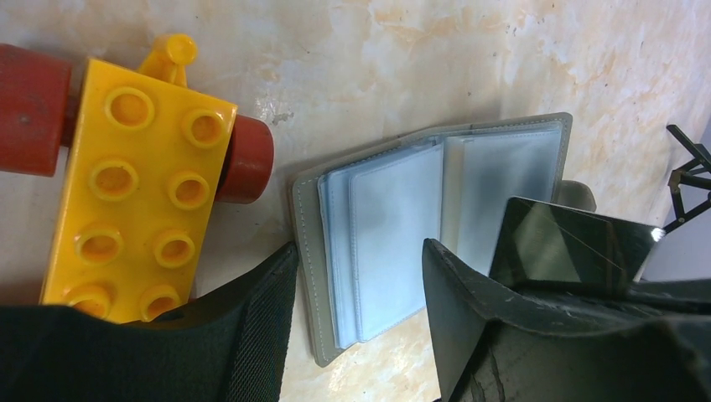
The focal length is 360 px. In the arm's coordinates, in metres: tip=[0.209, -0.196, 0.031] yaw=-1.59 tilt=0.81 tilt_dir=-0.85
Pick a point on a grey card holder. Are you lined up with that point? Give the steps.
Grey card holder: pixel (502, 157)
Spot straight below the gripper: (347, 239)
Gap right in the picture ~ 0.080 m
Gap up in the picture ~ 0.029 m
Picture right, in the arm's axes = (cos(yaw), sin(yaw)) = (cos(-1.59), sin(-1.59)) = (-0.019, -1.000)
Picture up, in the arm's axes = (-sin(yaw), cos(yaw)) = (1.000, -0.019)
Move = gap right * picture right + gap up * picture up = 0.080 * (-0.019, -1.000) + 0.029 * (1.000, -0.019) = (0.027, -0.081) m
New position = tip + move = (0.209, -0.196) + (0.027, -0.081) = (0.236, -0.277) m
Length of the move = sqrt(0.027**2 + (-0.081)**2) = 0.085 m
Lined up (within 0.02 m)? 0.085 >= 0.02, so no
